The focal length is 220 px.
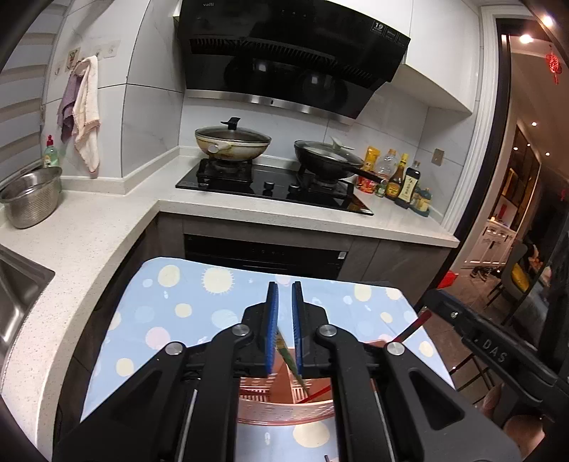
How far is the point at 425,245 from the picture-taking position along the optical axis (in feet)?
2.774

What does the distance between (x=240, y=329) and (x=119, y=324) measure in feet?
1.230

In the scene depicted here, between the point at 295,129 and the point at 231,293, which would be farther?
the point at 295,129

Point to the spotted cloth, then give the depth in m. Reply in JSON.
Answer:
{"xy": [185, 305], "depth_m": 0.373}

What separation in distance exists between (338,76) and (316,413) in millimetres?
1138

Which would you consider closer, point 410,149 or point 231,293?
point 231,293

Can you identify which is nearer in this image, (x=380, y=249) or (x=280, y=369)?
(x=280, y=369)

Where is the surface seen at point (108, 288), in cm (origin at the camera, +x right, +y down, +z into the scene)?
(-36.1, 11.9, 33.0)

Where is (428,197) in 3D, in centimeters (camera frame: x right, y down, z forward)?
(80.3, -18.8, 102.1)

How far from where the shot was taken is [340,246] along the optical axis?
0.781m

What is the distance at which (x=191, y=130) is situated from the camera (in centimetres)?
101.9

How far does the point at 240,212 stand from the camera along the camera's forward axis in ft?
2.137

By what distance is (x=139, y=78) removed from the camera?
0.454 m

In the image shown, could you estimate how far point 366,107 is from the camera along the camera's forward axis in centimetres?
105.4

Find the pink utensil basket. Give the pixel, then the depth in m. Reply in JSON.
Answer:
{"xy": [285, 414], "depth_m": 0.184}

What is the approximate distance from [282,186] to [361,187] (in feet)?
1.657

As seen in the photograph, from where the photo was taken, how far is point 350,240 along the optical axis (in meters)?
0.772

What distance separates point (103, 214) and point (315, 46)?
3.000 ft

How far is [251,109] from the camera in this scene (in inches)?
39.65
